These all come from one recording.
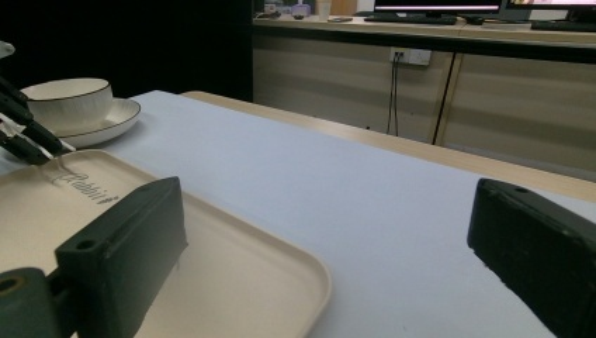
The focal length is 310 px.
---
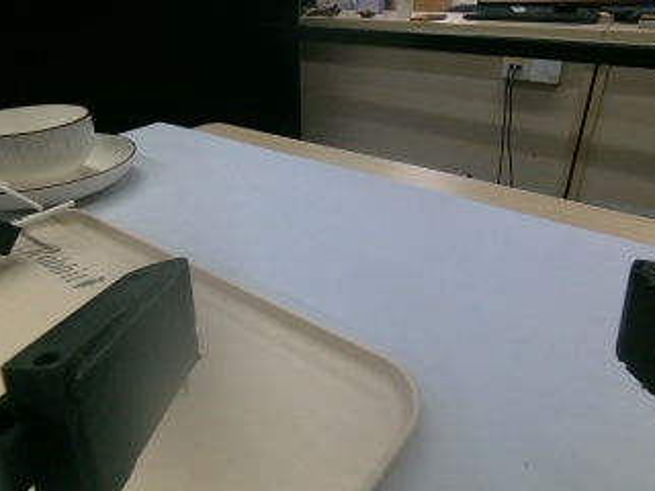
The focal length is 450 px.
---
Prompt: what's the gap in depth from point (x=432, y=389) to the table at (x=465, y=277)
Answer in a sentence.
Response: Along the viewing axis, the table at (x=465, y=277) lies beyond point (x=432, y=389) by 3.3 inches.

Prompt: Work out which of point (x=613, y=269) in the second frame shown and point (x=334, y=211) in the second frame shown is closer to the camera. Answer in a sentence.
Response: Looking at point (x=613, y=269) in the second frame shown and point (x=334, y=211) in the second frame shown, what sits nearer the lens is point (x=613, y=269) in the second frame shown.

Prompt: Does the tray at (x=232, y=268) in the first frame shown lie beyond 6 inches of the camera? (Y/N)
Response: Y

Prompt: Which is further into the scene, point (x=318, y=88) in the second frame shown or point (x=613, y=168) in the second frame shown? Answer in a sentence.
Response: Of point (x=318, y=88) in the second frame shown and point (x=613, y=168) in the second frame shown, the more remote from the camera is point (x=318, y=88) in the second frame shown.

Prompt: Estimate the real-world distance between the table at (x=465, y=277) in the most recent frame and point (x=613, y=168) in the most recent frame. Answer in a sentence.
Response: The distance from the table at (x=465, y=277) in the most recent frame to point (x=613, y=168) in the most recent frame is 51.0 inches.

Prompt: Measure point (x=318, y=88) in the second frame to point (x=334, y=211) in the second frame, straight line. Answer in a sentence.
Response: The real-world distance between point (x=318, y=88) in the second frame and point (x=334, y=211) in the second frame is approximately 59.7 inches.

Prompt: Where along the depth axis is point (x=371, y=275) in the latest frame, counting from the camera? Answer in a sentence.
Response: Point (x=371, y=275) in the latest frame is at a depth of 12.7 inches.

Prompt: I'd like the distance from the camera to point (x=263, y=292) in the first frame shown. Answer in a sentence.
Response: Point (x=263, y=292) in the first frame shown appears at a camera distance of 8.6 inches.

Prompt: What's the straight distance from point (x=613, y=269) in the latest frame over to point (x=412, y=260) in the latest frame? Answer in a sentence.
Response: Going straight from point (x=613, y=269) in the latest frame to point (x=412, y=260) in the latest frame covers 5.9 inches.

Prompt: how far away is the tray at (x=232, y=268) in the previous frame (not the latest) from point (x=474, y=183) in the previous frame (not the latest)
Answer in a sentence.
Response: The direct distance between point (x=474, y=183) in the previous frame (not the latest) and the tray at (x=232, y=268) in the previous frame (not the latest) works out to 11.2 inches.

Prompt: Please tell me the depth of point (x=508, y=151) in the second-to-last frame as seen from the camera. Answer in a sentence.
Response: Point (x=508, y=151) in the second-to-last frame is at a depth of 52.9 inches.

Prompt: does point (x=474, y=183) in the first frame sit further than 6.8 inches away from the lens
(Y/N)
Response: Y

